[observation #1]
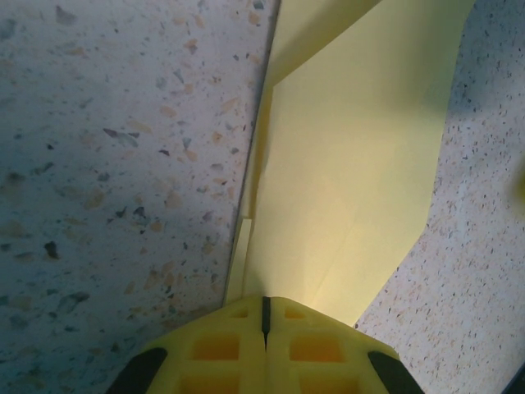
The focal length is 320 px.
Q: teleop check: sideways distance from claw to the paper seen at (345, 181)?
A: right by 2.5 cm
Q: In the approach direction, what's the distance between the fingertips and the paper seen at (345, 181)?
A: 2.9 cm
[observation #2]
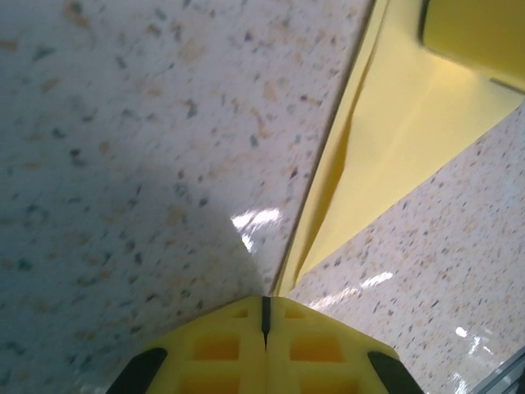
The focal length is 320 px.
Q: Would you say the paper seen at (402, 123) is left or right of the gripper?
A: right
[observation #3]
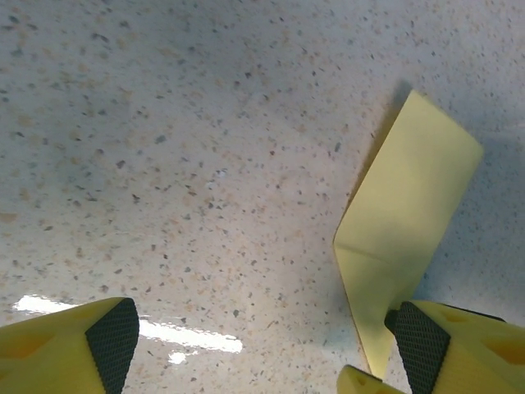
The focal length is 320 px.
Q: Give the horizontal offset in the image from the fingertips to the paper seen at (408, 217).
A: right by 9.6 cm
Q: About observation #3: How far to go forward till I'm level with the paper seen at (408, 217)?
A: 12.2 cm
